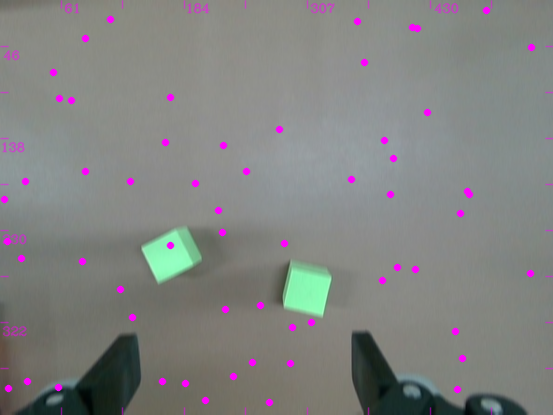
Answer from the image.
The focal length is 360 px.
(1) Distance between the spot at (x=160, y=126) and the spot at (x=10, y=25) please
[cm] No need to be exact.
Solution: 29
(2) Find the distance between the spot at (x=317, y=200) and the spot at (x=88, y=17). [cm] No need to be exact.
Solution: 47
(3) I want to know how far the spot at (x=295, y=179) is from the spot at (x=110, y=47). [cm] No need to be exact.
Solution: 36
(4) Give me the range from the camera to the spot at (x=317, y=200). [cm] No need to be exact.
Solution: 58
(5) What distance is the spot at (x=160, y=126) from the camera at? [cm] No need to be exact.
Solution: 57
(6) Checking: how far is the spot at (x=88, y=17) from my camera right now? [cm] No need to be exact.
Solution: 57
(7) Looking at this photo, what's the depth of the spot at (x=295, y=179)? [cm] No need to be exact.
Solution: 58
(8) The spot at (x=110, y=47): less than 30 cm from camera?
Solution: No
